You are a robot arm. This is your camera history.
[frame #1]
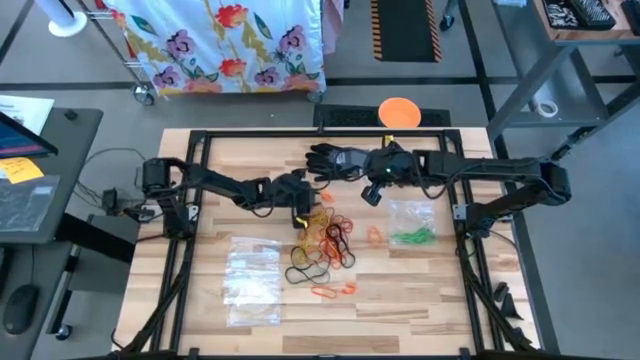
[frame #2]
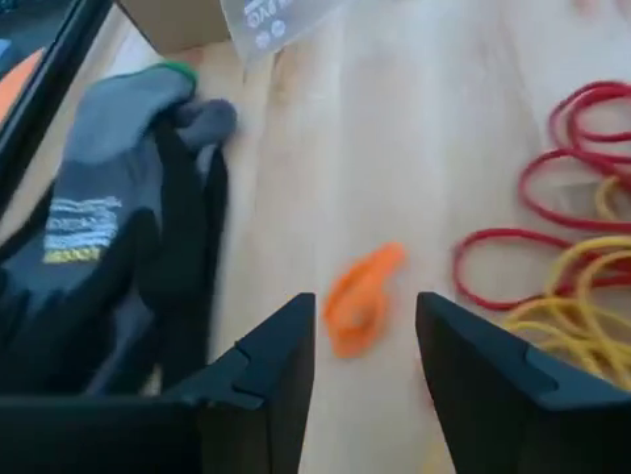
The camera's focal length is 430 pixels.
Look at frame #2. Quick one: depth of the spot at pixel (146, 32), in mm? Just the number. 298
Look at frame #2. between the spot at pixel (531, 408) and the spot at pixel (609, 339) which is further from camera spot at pixel (609, 339)
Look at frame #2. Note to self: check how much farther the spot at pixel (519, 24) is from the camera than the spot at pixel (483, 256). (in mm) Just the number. 50
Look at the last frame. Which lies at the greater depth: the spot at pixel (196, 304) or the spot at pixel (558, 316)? spot at pixel (196, 304)
